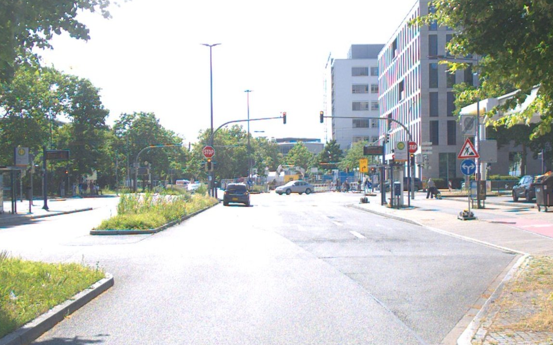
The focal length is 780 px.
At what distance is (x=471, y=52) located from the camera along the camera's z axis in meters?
9.67

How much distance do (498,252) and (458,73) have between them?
858 centimetres

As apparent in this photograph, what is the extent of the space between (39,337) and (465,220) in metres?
23.7

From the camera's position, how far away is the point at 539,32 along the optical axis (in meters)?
9.23

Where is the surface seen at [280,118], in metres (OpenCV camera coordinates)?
(0.34, -3.93, 59.74)

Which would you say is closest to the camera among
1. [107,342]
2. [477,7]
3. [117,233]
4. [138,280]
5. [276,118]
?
[107,342]

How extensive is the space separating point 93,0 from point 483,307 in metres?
5.67

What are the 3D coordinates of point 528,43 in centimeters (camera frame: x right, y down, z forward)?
(317, -155, 977)

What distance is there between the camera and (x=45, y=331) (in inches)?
308

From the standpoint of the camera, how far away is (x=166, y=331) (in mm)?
7938

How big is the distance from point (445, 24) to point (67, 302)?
5.78 meters

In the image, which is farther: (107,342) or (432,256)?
(432,256)

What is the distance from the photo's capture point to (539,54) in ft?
33.3

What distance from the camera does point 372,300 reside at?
10.2 meters

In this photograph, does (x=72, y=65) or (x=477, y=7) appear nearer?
(x=477, y=7)

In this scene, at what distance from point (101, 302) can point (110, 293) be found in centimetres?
85

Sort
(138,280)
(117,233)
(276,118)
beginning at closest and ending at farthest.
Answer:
(138,280) → (117,233) → (276,118)

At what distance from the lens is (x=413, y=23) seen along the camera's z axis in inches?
436

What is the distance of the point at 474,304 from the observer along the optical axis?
31.9ft

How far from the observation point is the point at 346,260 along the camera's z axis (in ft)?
51.5

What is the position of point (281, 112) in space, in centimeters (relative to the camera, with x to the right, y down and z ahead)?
(36, -442, 5963)

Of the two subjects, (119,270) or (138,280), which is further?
(119,270)

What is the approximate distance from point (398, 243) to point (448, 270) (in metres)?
6.31
